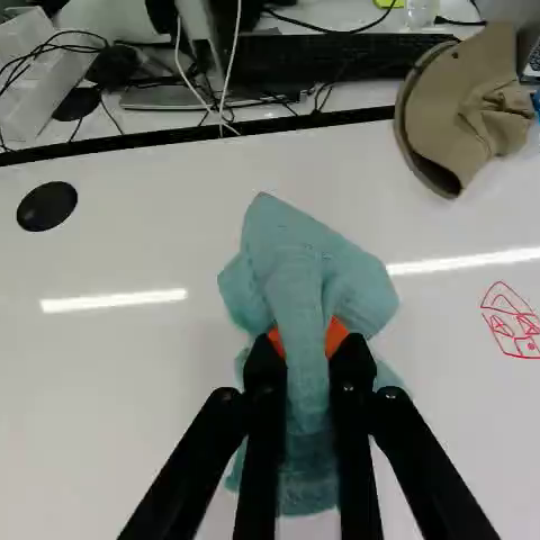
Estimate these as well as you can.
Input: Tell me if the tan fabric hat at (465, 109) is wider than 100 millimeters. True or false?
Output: true
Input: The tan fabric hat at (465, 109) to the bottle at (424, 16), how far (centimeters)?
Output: around 26.6 centimeters
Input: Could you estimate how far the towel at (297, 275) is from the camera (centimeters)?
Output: around 13.2 centimeters
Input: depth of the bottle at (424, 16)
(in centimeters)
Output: around 50.9 centimeters
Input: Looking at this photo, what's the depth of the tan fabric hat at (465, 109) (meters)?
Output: around 0.414 meters
